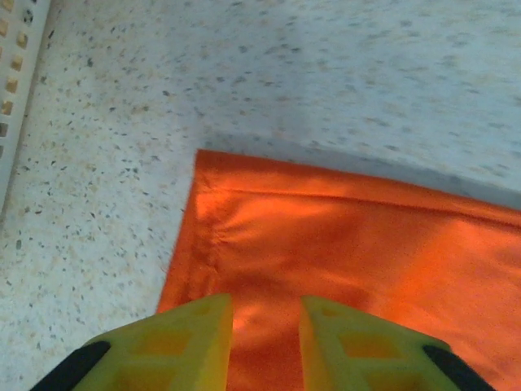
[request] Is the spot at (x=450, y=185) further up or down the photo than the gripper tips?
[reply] In the photo, the spot at (x=450, y=185) appears further up.
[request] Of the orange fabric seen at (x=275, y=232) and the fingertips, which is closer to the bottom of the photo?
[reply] The fingertips are nearer the bottom of the photo than the orange fabric seen at (x=275, y=232).
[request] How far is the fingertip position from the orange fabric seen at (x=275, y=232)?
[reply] I estimate 64mm.
